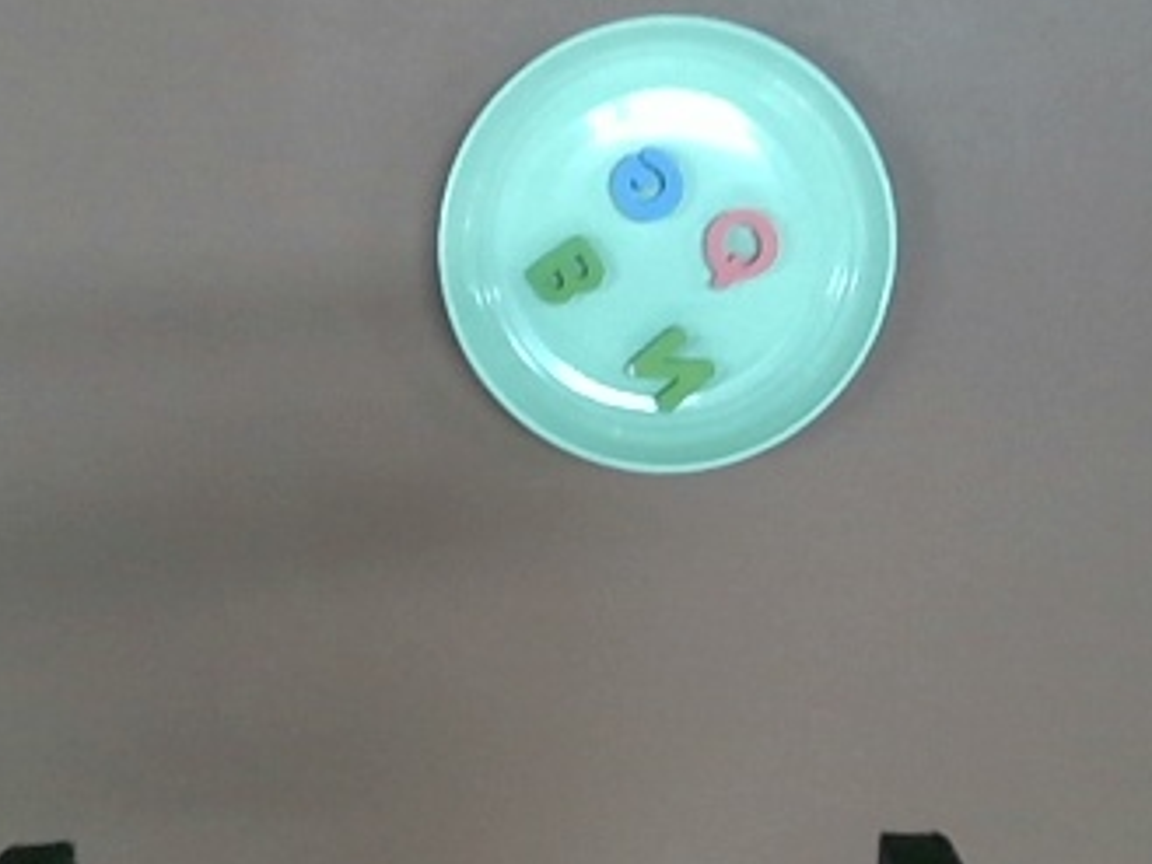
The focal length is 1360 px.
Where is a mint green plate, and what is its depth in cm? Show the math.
Position in the image: (667, 232)
Edge pixels: (439, 244), (894, 244)
Apparent size = 894 - 439 = 455 px
Real size: about 19.8 cm
Distance from the camera = focal length * real size / apparent size = 1360 * 19.8 / 455 = 59.2 cm
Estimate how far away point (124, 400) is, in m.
0.628
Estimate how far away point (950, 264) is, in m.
0.610
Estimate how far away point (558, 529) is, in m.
0.635
